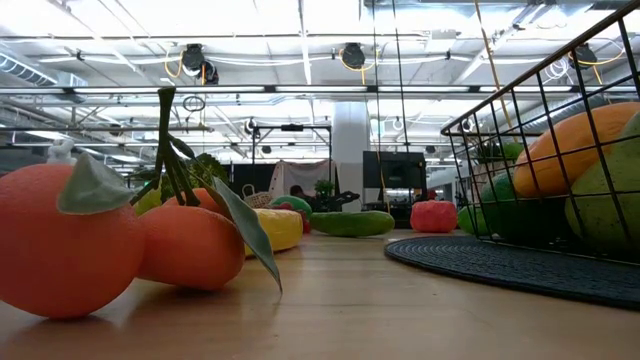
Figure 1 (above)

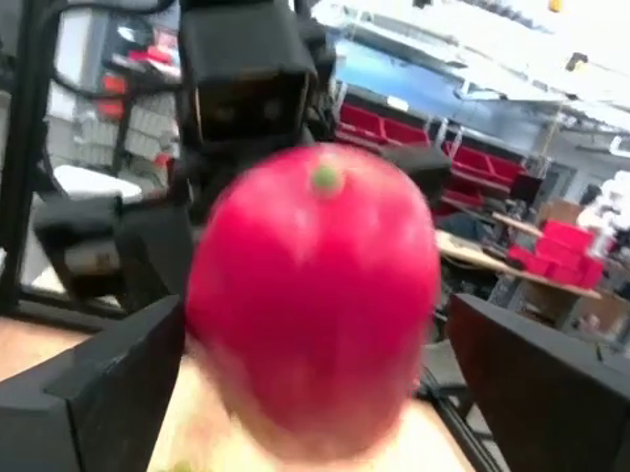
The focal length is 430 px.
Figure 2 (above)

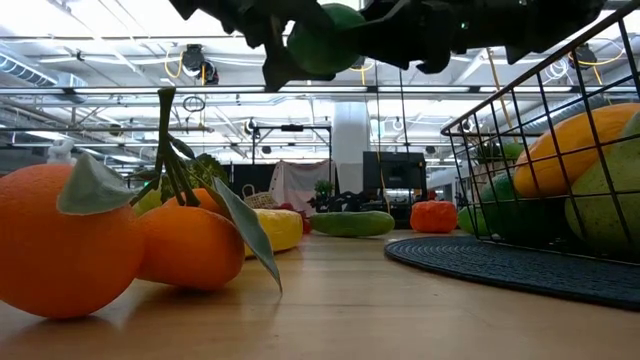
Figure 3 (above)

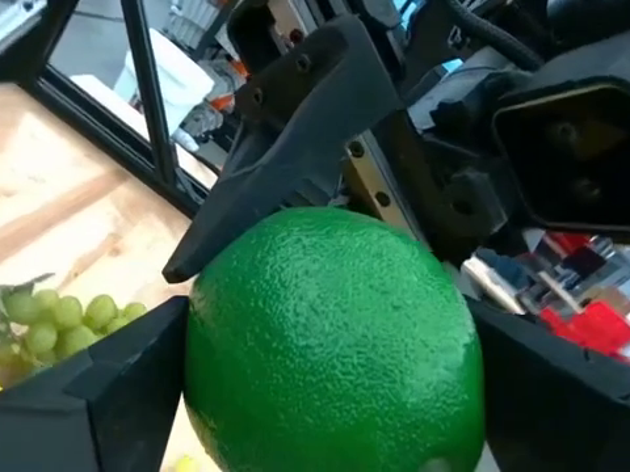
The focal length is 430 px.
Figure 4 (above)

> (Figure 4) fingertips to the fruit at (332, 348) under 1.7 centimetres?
No
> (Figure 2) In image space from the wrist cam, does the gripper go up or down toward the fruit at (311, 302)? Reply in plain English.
Going by the hand-eye camera, the hand must shift toward the fruit at (311, 302) up.
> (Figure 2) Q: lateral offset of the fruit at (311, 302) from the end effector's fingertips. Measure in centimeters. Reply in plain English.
Lining my fingers up with the fruit at (311, 302) takes a sideways move of 0.4 centimetres left.
